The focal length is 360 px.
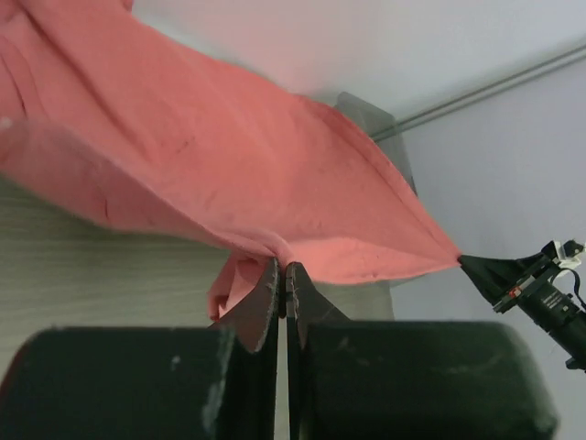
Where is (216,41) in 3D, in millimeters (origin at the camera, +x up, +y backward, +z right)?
(299, -592, -128)

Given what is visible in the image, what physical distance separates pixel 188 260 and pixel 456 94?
753mm

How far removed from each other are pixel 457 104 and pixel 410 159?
17.5cm

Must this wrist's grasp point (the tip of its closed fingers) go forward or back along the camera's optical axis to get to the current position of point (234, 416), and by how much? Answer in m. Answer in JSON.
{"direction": "back", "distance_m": 0.111}

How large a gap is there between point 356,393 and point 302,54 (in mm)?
701

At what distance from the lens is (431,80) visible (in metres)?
0.792

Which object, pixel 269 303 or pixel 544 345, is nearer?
pixel 269 303

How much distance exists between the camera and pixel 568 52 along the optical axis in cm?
73.2

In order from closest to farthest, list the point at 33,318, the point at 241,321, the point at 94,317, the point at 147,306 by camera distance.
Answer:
the point at 241,321, the point at 33,318, the point at 94,317, the point at 147,306

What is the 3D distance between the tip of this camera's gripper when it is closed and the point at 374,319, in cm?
72.6

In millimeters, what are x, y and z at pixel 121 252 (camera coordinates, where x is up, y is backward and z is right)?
(-36, -427, -206)

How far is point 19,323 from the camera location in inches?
13.35

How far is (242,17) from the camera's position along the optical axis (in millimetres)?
551

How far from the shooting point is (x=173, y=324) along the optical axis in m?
0.456

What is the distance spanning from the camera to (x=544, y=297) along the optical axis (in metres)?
0.504

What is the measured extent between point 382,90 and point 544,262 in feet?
1.594

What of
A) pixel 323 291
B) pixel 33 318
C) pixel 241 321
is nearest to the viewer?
pixel 241 321

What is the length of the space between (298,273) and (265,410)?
0.060 meters

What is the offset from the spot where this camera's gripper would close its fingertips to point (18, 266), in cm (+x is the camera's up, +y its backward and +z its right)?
(-2.5, -19.9, -26.7)

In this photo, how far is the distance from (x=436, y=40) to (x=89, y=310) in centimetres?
70.6

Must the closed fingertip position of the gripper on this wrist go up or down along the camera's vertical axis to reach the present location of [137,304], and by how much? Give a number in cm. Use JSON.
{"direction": "down", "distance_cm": 8.0}

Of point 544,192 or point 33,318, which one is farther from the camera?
point 544,192

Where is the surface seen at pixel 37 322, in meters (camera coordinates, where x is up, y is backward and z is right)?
(-0.098, -0.350, -0.252)

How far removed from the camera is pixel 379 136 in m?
0.992

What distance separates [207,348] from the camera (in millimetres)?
32

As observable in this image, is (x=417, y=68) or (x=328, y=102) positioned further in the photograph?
(x=328, y=102)

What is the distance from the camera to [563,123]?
2.463ft
